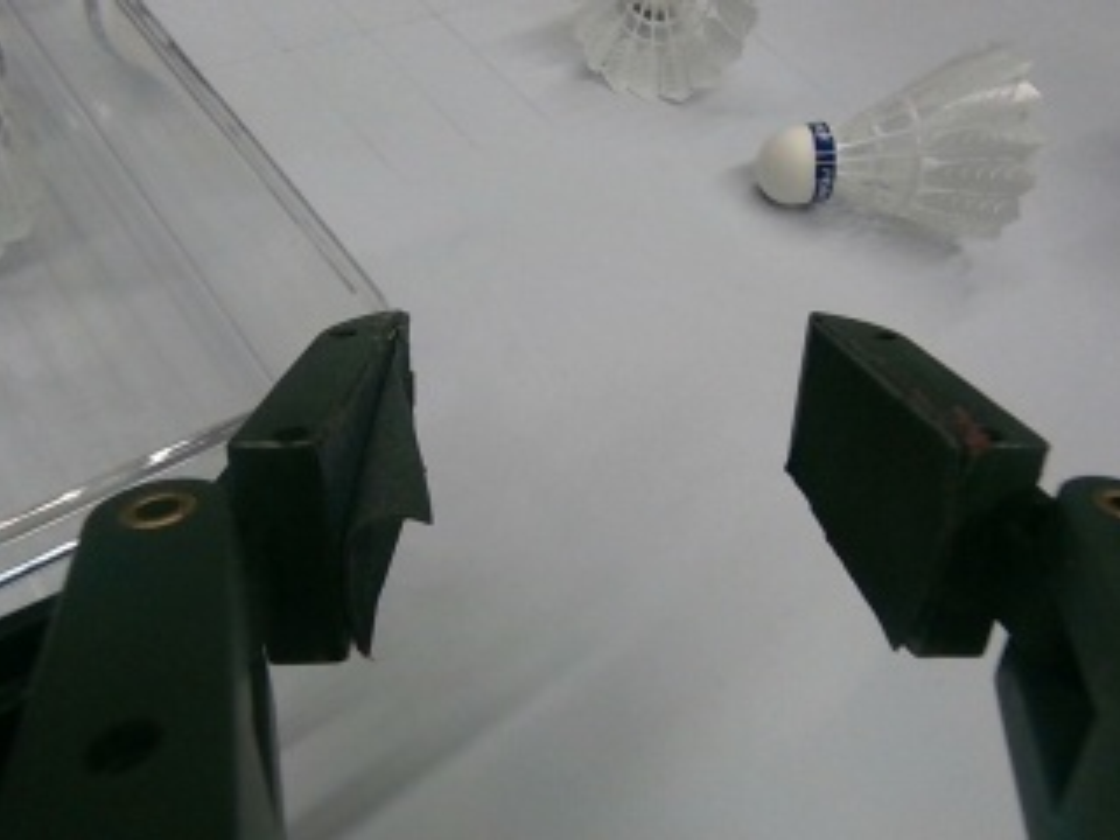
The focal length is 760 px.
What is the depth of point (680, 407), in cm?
20.6
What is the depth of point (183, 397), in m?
0.178
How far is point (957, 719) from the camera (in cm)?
17.3
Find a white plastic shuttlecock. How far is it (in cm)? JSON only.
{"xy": [929, 155], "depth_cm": 23.7}
